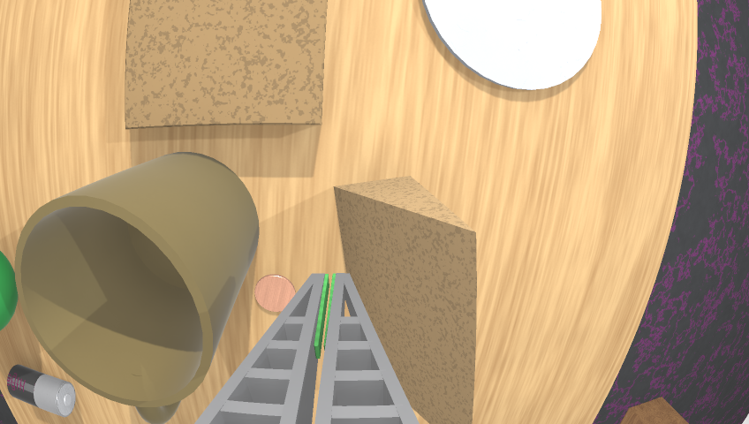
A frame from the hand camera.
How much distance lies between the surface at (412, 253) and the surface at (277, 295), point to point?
9 cm

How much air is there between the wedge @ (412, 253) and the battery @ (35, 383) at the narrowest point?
20 cm

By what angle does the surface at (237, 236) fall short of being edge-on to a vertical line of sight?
0°

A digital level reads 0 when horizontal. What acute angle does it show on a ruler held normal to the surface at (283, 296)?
90°

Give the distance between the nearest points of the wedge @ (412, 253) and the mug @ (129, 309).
4 cm

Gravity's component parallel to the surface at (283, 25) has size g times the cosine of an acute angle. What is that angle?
90°

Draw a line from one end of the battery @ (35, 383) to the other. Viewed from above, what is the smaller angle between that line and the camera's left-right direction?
9°

